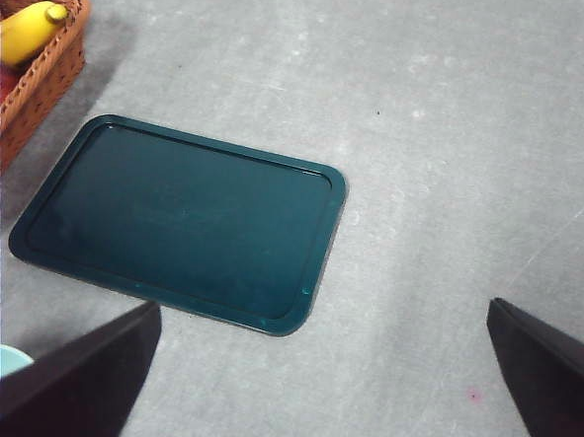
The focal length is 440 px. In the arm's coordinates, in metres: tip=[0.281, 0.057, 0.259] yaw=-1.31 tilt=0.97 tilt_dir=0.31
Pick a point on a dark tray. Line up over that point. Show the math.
Dark tray: pixel (188, 219)
Going straight down, the gripper lands at: (343, 433)
Gap right in the image ≈ -0.136 m
Gap up in the image ≈ 0.169 m
Image right, in the arm's axes = (cos(yaw), sin(yaw)) = (cos(-1.31), sin(-1.31)) = (0.258, -0.966)
Image up, in the arm's axes = (-sin(yaw), cos(yaw)) = (0.966, 0.258)
Move = gap right * image right + gap up * image up = -0.136 * (0.258, -0.966) + 0.169 * (0.966, 0.258) = (0.128, 0.175) m
Goal = tip + move = (0.281, 0.057) + (0.128, 0.175) = (0.409, 0.232) m
Length of the move = sqrt(0.128^2 + 0.175^2) = 0.217 m
Lined up to begin with (within 0.02 m)? 0.217 >= 0.02, so no
